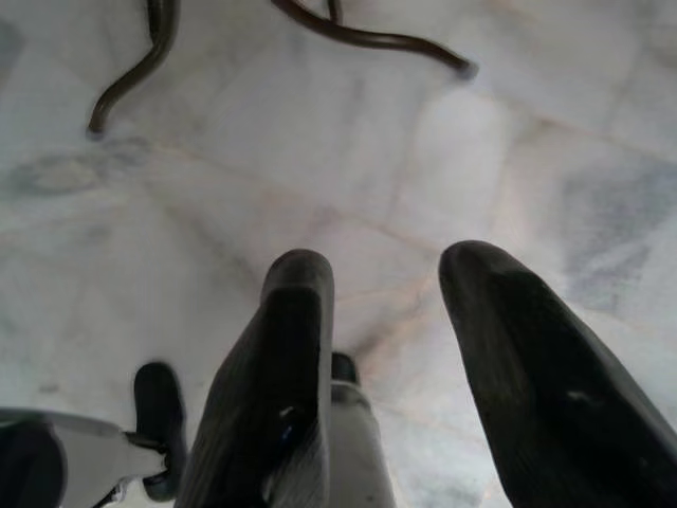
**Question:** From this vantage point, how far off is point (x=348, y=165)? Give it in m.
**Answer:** About 0.665 meters from the camera.

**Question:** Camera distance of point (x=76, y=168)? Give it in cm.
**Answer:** Around 71.2 centimeters.

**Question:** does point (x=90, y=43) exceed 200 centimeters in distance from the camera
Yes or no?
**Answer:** No

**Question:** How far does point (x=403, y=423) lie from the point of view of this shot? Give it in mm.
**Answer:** It's about 611 millimeters away.

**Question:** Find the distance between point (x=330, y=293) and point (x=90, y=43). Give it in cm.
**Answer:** I'd say 94.1 centimeters.

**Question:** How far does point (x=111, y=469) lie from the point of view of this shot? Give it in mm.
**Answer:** Point (x=111, y=469) sits about 408 millimeters away.

